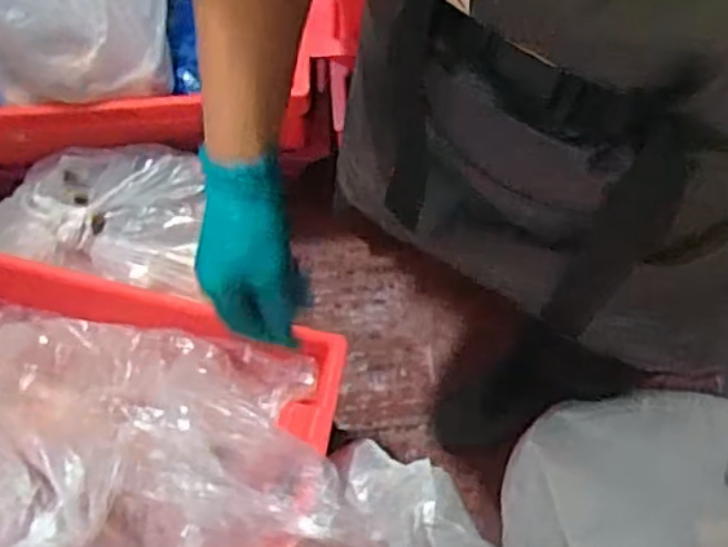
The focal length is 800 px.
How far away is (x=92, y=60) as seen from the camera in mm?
1104

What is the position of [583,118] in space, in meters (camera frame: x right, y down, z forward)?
(0.112, -0.079, 0.390)

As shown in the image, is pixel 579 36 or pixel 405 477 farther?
pixel 405 477

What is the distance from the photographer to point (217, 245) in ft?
1.888

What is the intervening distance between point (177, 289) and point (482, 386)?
0.500 m

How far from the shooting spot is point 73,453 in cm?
93.4

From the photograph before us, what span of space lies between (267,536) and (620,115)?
27.42 inches

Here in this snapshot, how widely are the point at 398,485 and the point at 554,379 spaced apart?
32.5 cm

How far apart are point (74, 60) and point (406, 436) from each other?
2.426 ft

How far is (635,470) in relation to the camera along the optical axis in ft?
2.946

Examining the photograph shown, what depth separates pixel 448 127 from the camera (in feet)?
1.525

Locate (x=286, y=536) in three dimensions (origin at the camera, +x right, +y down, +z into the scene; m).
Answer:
(-0.080, 0.284, 0.955)

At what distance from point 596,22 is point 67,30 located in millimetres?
940

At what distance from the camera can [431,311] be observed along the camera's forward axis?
1369 mm

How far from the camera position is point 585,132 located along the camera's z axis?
15.61 inches

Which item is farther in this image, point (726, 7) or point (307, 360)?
point (307, 360)

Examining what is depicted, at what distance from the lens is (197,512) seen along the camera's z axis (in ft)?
3.044

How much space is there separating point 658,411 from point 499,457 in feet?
1.256

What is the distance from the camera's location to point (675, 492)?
873mm

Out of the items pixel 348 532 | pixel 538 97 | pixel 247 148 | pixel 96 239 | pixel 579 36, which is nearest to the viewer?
pixel 579 36

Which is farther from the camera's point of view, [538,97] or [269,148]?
[269,148]

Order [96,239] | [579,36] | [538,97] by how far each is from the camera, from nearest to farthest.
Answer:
[579,36], [538,97], [96,239]

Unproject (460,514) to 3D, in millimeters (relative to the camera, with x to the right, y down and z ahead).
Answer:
(135, 312, 1113)
